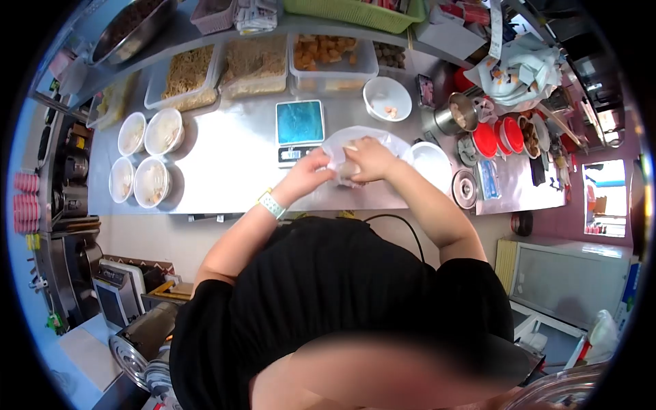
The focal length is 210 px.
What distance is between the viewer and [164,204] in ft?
1.91

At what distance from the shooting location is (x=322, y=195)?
64.2 centimetres

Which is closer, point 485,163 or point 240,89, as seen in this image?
point 240,89

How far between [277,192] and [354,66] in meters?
0.55

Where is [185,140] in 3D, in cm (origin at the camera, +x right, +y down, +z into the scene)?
(-49.2, -23.2, 58.8)

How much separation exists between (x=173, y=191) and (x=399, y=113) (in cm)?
82.7

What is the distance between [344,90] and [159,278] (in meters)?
1.75

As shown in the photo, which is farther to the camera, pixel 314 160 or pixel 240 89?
pixel 240 89

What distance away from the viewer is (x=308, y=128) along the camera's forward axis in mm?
591

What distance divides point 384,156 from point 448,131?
0.49m

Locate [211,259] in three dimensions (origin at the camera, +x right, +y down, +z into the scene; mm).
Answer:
(-213, 97, 340)

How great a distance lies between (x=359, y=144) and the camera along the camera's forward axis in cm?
48.6

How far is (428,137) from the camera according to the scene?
2.173 feet

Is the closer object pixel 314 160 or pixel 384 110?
pixel 314 160

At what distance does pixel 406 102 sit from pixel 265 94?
18.52 inches

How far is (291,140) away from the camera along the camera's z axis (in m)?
0.58

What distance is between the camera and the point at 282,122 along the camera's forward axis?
1.900 feet

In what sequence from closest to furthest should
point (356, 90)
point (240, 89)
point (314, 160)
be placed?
point (314, 160) → point (240, 89) → point (356, 90)

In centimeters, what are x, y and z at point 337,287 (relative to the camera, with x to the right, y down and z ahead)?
(1.2, 9.3, 23.0)

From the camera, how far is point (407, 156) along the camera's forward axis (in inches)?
18.26

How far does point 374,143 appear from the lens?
1.579ft

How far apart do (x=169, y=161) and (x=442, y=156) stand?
3.062 feet

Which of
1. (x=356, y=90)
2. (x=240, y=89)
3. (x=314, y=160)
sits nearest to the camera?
(x=314, y=160)
